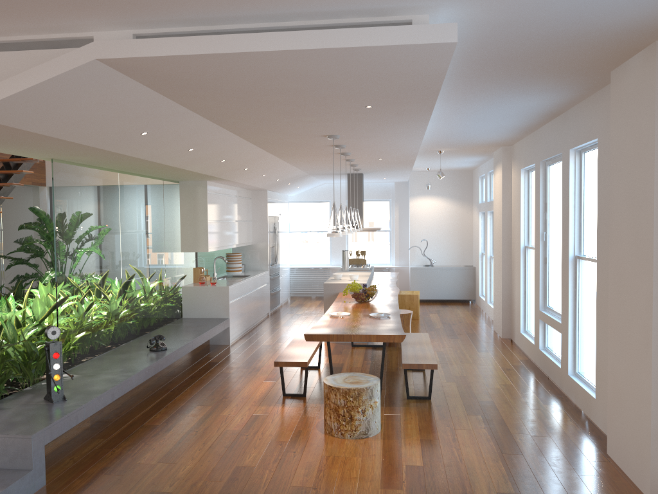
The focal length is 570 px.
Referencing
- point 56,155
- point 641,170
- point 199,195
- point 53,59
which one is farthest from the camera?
point 199,195

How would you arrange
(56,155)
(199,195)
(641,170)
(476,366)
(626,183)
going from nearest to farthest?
1. (641,170)
2. (626,183)
3. (56,155)
4. (476,366)
5. (199,195)

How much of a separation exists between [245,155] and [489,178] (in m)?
5.09

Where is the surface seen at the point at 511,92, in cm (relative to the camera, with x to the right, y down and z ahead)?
(147, -124, 460)

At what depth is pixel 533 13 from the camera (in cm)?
283

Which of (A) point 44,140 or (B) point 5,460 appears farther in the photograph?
(A) point 44,140

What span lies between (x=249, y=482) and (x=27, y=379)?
2510 mm

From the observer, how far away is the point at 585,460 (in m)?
3.98

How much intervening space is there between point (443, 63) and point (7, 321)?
4.55 m

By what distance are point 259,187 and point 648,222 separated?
22.7ft

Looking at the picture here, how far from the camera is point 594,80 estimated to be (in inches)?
166

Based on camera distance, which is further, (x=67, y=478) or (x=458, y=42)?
(x=67, y=478)

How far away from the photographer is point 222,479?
3756mm

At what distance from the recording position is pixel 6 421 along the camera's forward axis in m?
3.83

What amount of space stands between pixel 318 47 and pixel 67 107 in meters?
1.62

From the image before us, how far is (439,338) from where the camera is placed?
8130 mm

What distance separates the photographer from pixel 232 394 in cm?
560

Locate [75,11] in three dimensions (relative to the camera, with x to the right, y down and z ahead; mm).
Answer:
(-1211, -1125, 2723)

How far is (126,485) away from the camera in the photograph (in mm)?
3680

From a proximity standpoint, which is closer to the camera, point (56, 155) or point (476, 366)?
point (56, 155)

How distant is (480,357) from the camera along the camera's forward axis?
23.0 feet

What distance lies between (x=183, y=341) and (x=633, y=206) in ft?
15.3

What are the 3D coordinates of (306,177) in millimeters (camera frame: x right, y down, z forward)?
(-405, -1272, 10399)
